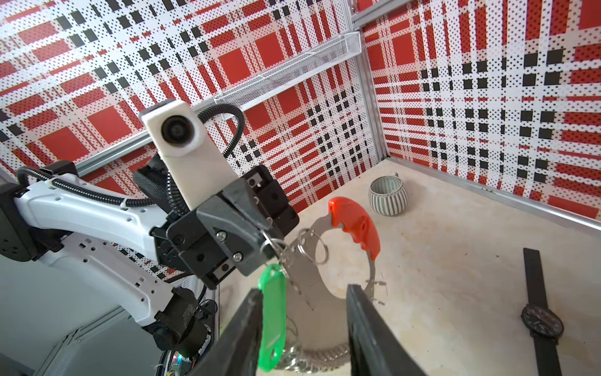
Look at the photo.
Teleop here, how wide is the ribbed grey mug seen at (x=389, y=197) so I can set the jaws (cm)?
9.4
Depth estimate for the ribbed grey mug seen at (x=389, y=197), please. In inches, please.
21.5
